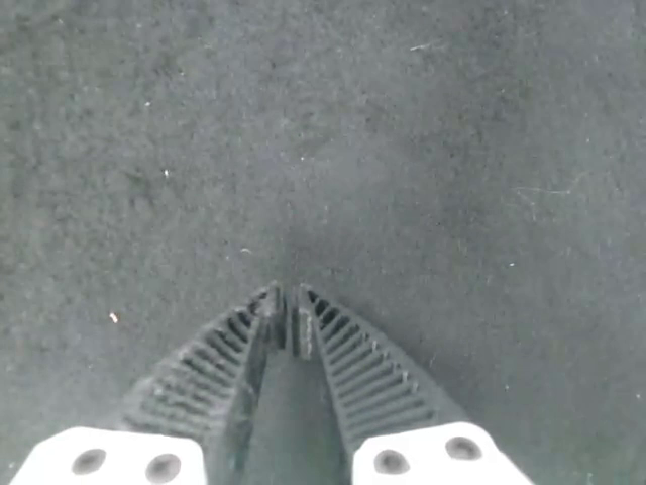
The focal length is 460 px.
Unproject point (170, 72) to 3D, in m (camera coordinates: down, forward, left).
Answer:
(-0.047, 0.131, 0.042)

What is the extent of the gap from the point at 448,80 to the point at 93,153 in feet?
0.348

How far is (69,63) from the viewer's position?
0.419 ft

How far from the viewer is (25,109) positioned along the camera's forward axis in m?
0.126

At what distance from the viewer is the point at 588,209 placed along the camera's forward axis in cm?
14.5

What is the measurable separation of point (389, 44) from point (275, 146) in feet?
0.152

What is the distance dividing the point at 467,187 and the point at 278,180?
2.28 inches

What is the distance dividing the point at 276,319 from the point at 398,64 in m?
0.084

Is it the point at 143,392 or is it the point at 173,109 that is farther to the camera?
the point at 173,109

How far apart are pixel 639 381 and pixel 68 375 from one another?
17.3 cm

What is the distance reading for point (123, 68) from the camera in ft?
0.425

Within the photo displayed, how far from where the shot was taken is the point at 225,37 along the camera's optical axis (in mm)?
133

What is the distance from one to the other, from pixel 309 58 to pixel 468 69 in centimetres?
4.9

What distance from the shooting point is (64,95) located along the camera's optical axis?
0.418 ft

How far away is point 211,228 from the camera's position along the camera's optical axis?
13.2cm

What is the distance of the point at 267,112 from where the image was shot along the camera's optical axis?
134mm

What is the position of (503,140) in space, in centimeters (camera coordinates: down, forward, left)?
(-3.0, 14.2, -5.7)

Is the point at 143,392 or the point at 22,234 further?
the point at 22,234

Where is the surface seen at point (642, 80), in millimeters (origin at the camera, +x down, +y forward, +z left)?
(-51, 148, -105)

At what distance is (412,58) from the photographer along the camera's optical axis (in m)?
0.139
